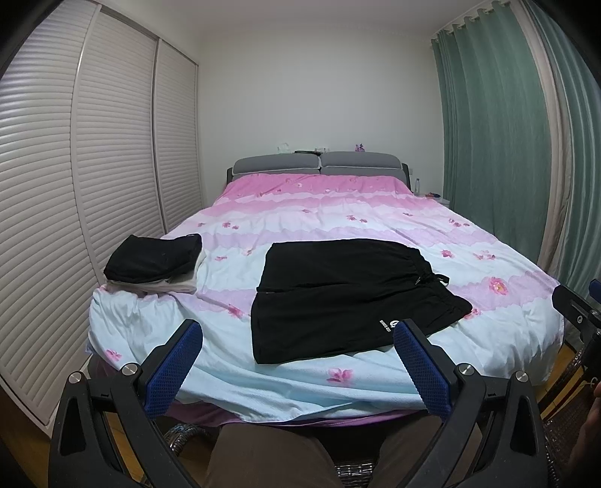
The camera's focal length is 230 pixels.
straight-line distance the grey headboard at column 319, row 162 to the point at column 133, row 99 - 1.85 m
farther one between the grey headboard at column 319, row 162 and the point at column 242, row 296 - the grey headboard at column 319, row 162
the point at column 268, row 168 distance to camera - 2.19 m
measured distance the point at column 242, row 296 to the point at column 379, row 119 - 2.55 m
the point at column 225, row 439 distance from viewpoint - 0.23 m
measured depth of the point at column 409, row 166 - 2.36 m
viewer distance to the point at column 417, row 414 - 0.26 m
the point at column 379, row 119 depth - 2.19 m
